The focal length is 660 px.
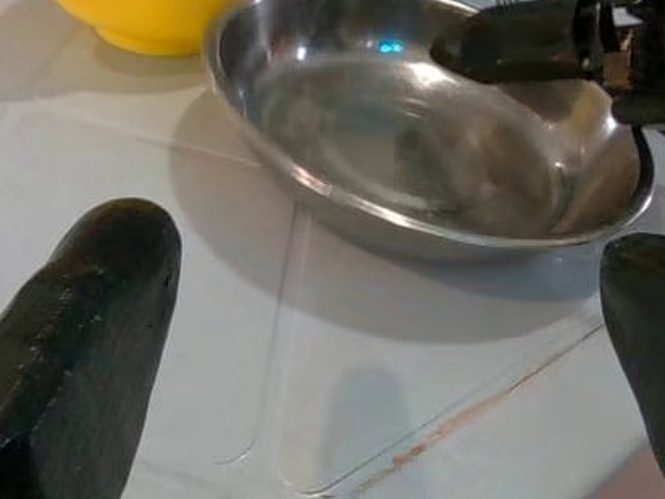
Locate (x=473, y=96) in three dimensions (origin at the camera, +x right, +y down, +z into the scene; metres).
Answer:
(0.062, -0.068, 0.284)

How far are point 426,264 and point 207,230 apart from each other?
70mm

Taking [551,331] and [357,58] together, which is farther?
[357,58]

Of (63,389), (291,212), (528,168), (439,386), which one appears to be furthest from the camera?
(528,168)

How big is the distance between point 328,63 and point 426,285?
0.400 feet

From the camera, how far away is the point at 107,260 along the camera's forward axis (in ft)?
0.256

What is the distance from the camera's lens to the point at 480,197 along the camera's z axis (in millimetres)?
247

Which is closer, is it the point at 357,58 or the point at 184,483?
the point at 184,483

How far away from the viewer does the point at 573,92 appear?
0.878ft

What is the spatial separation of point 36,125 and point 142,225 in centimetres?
16.7

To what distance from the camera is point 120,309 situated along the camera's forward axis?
0.247 ft

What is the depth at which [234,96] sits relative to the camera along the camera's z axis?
0.223m

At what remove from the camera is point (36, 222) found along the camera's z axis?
19.8 centimetres

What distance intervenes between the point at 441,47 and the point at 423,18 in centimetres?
2.3

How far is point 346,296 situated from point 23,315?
0.431 feet

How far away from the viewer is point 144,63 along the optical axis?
0.266 meters

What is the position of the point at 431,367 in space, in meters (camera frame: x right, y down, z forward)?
(0.027, 0.032, 0.182)

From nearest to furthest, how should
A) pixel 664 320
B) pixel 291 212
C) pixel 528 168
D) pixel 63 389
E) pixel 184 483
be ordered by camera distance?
pixel 63 389 < pixel 664 320 < pixel 184 483 < pixel 291 212 < pixel 528 168

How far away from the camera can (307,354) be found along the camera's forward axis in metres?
0.177

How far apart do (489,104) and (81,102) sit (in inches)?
6.61

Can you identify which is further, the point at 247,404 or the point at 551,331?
the point at 551,331

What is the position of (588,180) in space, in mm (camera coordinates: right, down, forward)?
(99, -27, 249)

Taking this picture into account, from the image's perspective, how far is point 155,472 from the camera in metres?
0.148
